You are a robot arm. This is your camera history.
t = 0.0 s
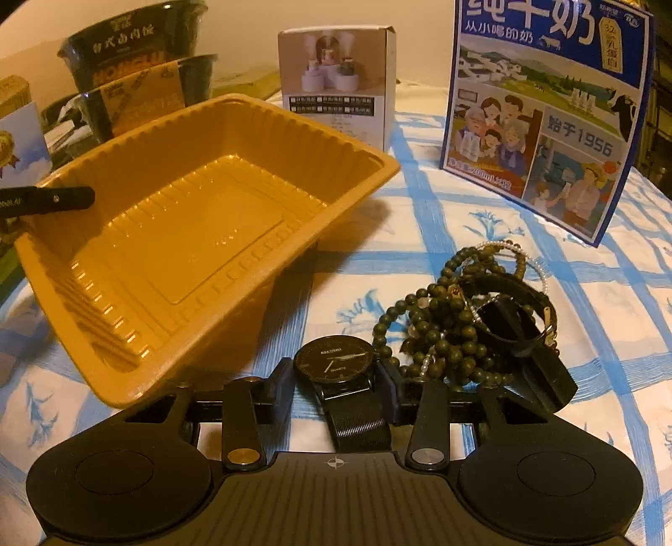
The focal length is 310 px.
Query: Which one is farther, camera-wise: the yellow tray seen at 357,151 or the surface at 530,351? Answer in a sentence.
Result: The yellow tray seen at 357,151 sits farther back.
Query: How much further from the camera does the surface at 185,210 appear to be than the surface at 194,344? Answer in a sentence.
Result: The surface at 185,210 is farther by 135 mm.
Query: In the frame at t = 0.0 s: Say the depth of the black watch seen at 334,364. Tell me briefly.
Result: 138 mm or so.
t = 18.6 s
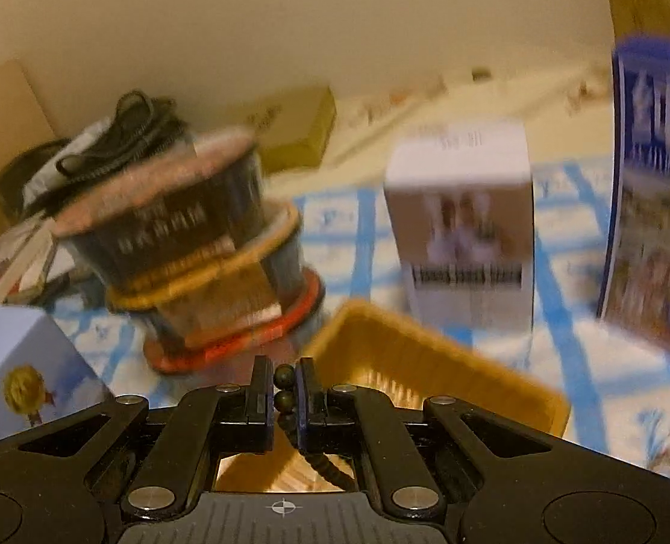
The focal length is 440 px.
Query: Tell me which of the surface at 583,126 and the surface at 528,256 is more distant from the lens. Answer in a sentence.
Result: The surface at 583,126 is the farther one.
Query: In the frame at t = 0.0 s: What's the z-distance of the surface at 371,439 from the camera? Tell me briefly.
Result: 115 mm or so.
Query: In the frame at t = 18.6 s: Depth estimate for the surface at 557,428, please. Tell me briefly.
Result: Maybe 307 mm.
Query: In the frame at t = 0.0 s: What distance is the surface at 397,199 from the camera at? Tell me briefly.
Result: Somewhere near 308 mm.
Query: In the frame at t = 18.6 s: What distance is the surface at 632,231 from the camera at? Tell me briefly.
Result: Looks like 340 mm.
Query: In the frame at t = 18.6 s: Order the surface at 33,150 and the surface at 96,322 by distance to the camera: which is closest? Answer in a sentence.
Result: I'd say the surface at 96,322.
